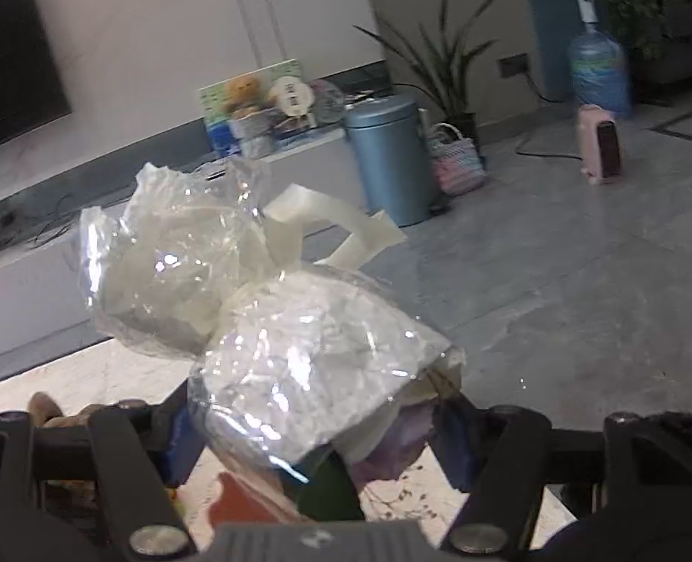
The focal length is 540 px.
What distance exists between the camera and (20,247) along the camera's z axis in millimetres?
1690

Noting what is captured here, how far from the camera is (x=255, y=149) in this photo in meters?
1.844

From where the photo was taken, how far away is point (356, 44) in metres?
1.964

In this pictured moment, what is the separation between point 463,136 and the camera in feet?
6.315

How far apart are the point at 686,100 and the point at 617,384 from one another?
6.624 ft

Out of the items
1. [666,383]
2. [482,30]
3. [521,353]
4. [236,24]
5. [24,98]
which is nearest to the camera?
[666,383]

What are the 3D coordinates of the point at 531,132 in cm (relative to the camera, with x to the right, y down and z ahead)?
(83.0, -65.2, 227.4)

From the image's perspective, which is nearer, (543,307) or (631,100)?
(543,307)

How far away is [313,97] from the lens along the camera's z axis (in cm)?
192.5

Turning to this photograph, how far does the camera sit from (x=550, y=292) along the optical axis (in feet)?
3.939

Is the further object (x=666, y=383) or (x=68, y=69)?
(x=68, y=69)

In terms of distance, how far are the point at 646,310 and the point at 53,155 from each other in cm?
191.4

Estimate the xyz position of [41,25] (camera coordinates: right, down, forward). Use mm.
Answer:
(-1021, -850, 1479)

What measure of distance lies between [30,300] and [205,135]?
875mm

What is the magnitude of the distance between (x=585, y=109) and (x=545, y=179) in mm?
285

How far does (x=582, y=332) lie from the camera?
1.035 m

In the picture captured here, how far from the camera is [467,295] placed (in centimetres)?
129.5
